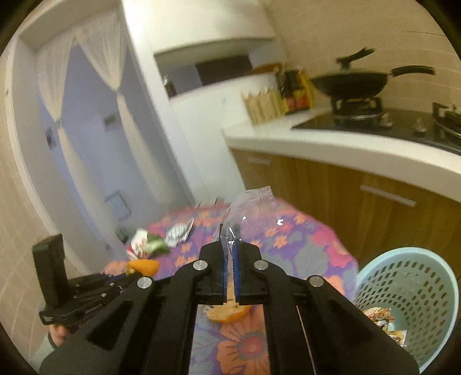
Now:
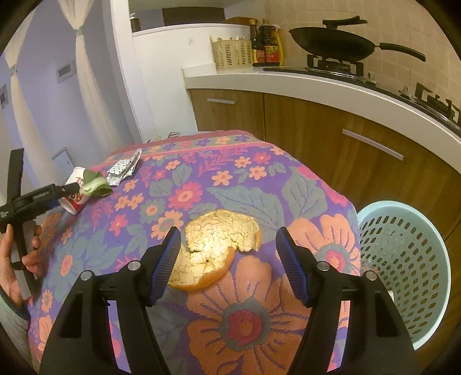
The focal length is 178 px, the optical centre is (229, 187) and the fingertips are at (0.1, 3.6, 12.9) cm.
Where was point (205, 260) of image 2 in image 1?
[235, 305]
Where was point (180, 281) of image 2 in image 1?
[217, 317]
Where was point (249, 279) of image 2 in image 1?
[261, 318]
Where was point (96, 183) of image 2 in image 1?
[157, 243]
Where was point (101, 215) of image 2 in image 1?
[163, 269]
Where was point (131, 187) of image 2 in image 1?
[186, 249]
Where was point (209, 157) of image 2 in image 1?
[246, 227]
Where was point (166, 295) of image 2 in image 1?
[208, 325]
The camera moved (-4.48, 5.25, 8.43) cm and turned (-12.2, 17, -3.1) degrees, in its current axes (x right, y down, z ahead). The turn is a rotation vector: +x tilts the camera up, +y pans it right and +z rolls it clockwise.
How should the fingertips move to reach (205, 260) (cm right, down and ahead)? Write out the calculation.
In image 1: (235, 305)
Lens distortion: too large to triangulate
Estimated depth ≈ 13.6 cm
Right of the camera ≈ -2.0 cm
Down from the camera ≈ 6.0 cm
From the fingertips = (right, down, depth) − fingertips = (-2.0, 6.0, 13.6) − (0.1, 3.6, 12.9) = (-2.1, 2.4, 0.7) cm
Would closing now pinch that exact spot? no
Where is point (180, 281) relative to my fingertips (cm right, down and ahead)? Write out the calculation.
In image 1: (217, 317)
Lens distortion: too large to triangulate
Estimated depth ≈ 12.1 cm
Right of the camera ≈ -3.8 cm
Down from the camera ≈ 7.3 cm
From the fingertips = (right, down, depth) − fingertips = (-3.8, 7.3, 12.1) − (0.1, 3.6, 12.9) = (-3.9, 3.7, -0.8) cm
Would closing now pinch that exact spot? no
